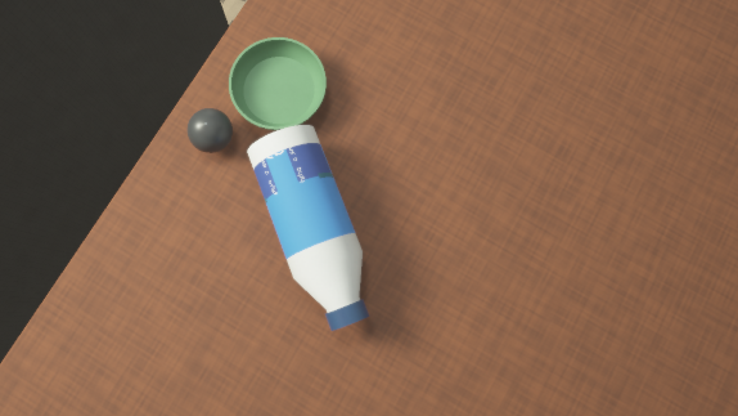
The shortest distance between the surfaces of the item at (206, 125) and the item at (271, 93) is 9 millimeters.
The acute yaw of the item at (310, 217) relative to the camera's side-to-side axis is 68°.
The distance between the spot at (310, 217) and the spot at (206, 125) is 111 millimeters.
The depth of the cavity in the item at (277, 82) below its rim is 16 millimeters.
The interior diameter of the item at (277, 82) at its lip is 74 millimeters.
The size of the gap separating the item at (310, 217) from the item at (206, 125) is 21 millimeters.
